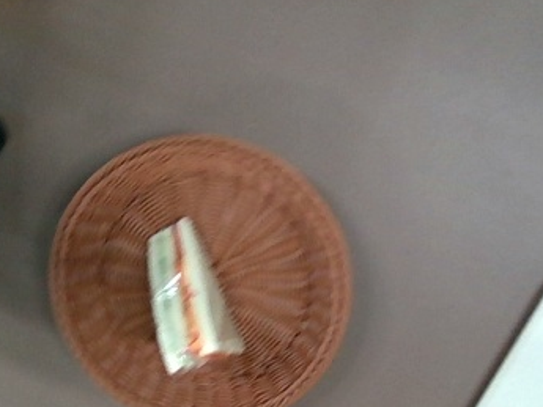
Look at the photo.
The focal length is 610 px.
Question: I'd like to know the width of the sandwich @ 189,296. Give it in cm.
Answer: 6.9 cm

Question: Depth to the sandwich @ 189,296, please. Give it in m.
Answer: 0.557 m

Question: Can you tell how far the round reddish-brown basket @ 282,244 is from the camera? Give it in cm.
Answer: 61.9 cm

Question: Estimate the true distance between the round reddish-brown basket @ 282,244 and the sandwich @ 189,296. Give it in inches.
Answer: 4.6 in

